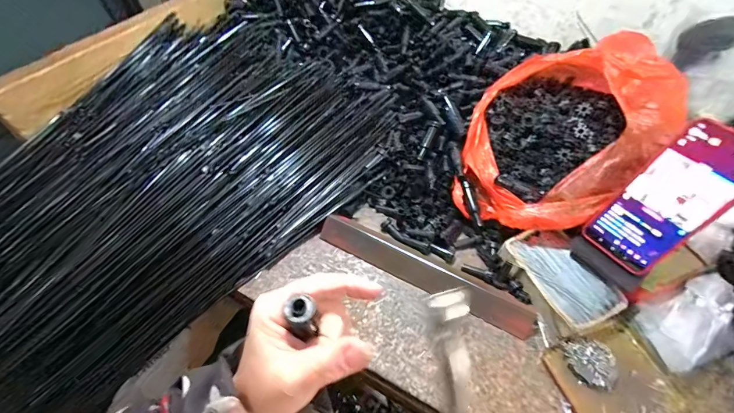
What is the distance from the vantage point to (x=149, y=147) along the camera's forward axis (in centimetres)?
48.7

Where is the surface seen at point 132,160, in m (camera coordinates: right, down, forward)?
(-0.329, -0.064, 0.473)

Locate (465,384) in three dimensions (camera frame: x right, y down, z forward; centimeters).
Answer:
(10.7, 19.4, 36.9)

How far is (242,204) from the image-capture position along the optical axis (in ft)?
1.511

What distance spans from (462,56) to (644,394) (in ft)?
1.813

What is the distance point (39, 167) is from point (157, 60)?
0.770 feet

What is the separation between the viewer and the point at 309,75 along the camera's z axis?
56.3cm

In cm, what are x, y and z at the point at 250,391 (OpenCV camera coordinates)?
(-6.9, 10.9, 20.0)

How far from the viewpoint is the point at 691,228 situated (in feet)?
1.139

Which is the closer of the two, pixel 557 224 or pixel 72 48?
pixel 557 224

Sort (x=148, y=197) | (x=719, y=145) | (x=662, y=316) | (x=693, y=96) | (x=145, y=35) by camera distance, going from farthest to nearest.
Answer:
(x=145, y=35)
(x=693, y=96)
(x=148, y=197)
(x=662, y=316)
(x=719, y=145)

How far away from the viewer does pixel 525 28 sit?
653mm

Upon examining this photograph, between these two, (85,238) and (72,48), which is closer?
(85,238)

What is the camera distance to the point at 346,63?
0.683 m

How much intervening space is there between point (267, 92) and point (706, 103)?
65.2 centimetres

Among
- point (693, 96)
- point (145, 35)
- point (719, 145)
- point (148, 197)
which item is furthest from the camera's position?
point (145, 35)

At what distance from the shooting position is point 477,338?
396 mm

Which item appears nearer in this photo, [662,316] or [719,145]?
[719,145]

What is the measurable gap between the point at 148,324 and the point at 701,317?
61.6 cm

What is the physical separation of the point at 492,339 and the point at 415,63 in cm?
49.8

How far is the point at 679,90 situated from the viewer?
0.384m

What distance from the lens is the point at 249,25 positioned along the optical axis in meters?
0.599

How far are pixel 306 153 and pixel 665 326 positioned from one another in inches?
19.05
